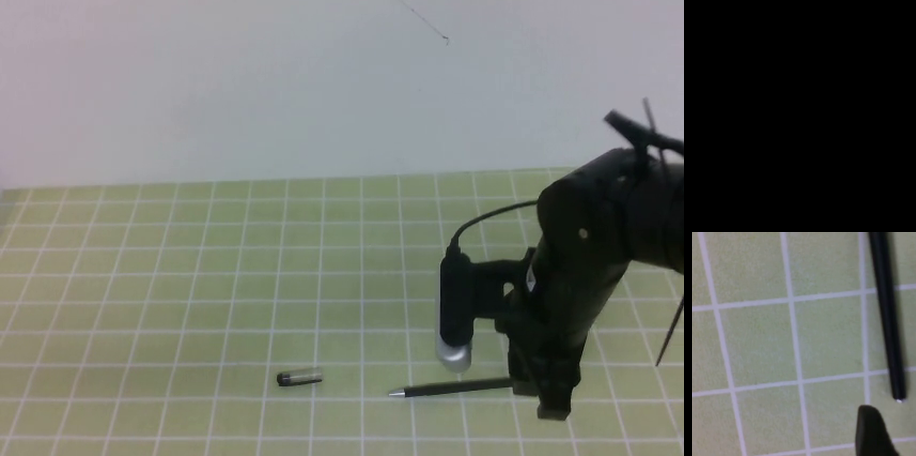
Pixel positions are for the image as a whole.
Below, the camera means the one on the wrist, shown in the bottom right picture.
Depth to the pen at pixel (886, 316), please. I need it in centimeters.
15.7 centimeters
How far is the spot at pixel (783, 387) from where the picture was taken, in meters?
0.167 meters
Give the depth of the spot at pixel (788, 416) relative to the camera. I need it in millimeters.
173 millimeters
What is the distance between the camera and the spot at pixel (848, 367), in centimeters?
16.8 centimeters
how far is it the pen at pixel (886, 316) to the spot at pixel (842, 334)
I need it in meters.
0.026 meters
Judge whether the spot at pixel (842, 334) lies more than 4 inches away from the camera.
yes
